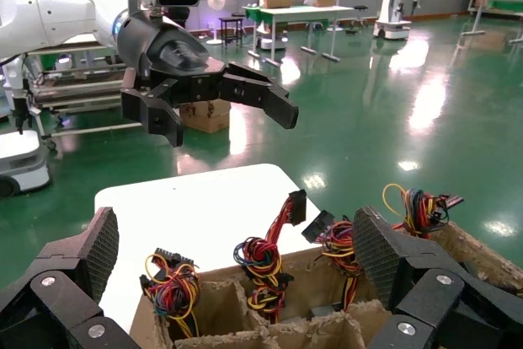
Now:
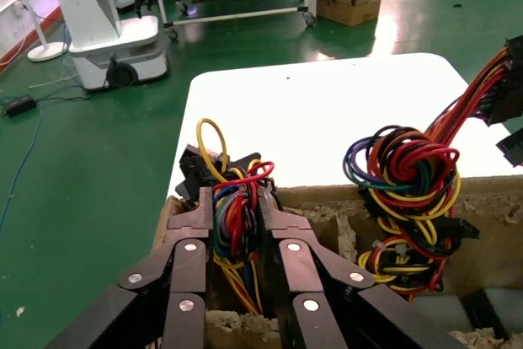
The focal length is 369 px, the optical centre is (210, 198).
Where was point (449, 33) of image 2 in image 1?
[281, 136]
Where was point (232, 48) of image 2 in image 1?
[110, 155]
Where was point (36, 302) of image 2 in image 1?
out of view
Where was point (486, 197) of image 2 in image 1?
[296, 261]
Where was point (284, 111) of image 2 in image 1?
[176, 215]
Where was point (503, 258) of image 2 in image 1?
[313, 290]
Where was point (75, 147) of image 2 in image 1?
out of view
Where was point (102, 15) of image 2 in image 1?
out of view
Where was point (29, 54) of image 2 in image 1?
out of view
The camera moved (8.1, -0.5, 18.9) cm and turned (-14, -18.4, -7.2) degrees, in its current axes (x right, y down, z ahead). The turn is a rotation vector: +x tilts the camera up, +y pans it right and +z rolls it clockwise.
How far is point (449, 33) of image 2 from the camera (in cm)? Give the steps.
Same point in image 1: (281, 136)
Lens distortion: small
Corrected for the turn = (281, 136) rotated by (14, 18.4, 7.2) degrees = (445, 41)
Disparity in y = 41 - 33 = 8 px, too small to triangulate
Depth: about 241.7 cm
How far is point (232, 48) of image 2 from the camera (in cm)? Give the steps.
Same point in image 1: (110, 155)
Lens distortion: small
Corrected for the turn = (110, 155) rotated by (14, 18.4, 7.2) degrees = (241, 56)
Disparity in x = 241 - 232 = 9 px, too small to triangulate
Depth: about 271.1 cm
